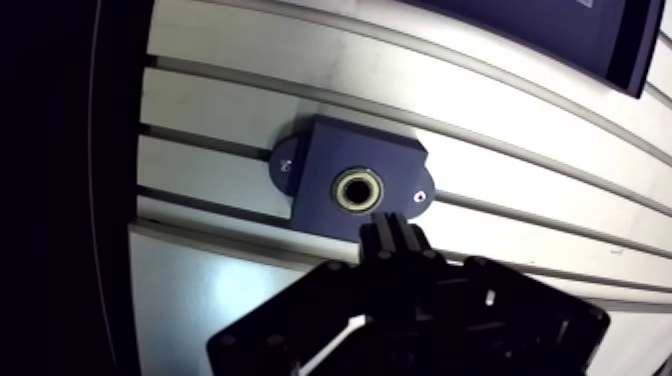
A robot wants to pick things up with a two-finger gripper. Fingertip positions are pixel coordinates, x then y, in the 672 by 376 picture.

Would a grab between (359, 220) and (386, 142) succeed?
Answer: No

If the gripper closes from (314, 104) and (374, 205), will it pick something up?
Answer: Yes

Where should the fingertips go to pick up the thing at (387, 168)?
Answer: [[354, 234], [365, 115]]

